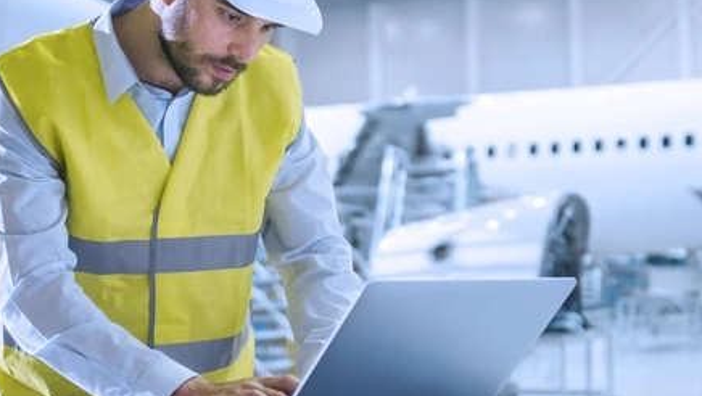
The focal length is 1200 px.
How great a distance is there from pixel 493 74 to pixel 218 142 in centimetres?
2559

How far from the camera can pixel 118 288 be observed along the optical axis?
256 cm

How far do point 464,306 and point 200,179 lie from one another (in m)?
1.01

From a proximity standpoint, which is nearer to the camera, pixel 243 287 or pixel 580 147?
pixel 243 287

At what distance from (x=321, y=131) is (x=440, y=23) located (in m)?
10.5

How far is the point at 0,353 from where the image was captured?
2.64 m

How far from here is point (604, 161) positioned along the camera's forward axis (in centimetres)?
1689

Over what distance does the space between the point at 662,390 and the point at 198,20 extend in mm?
9361

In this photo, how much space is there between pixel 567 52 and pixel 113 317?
84.0 ft

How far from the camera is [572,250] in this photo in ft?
32.3

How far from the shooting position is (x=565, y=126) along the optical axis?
1730cm

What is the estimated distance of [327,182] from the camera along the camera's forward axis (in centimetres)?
290

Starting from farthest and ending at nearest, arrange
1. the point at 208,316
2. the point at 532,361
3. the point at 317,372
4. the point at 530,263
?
the point at 532,361
the point at 530,263
the point at 208,316
the point at 317,372

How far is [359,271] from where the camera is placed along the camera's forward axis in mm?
13545

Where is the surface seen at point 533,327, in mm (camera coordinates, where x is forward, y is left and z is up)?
(1990, -301, -214)

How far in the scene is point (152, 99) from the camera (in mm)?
2599

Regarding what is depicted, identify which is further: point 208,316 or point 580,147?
point 580,147

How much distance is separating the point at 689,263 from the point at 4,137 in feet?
67.2

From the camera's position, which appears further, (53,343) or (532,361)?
(532,361)

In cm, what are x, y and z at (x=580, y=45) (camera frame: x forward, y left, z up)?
(2725, -520, 345)

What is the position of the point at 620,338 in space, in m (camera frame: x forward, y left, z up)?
(19.18, -4.28, -2.23)

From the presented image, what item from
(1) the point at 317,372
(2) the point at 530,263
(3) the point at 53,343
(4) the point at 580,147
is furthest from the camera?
(4) the point at 580,147

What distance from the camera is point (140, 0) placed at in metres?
2.75
